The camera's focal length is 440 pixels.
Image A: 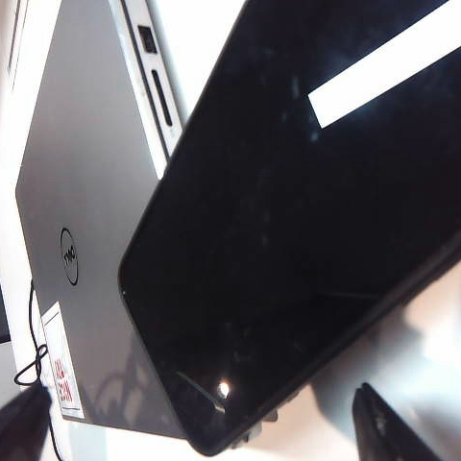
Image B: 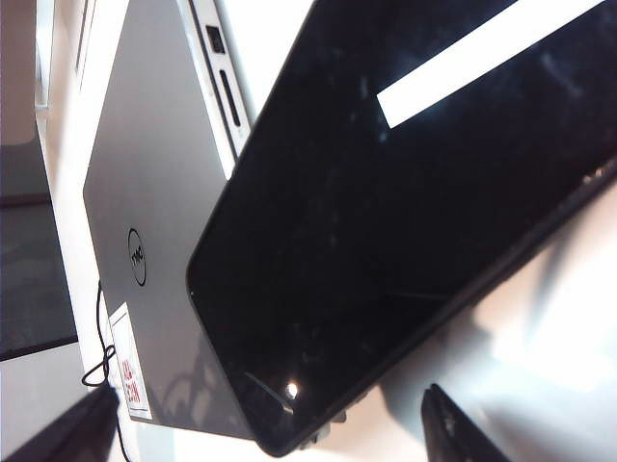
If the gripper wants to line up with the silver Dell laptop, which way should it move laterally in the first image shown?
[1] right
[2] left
[2] left
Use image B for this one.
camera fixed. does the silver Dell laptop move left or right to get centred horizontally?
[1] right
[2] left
[1] right
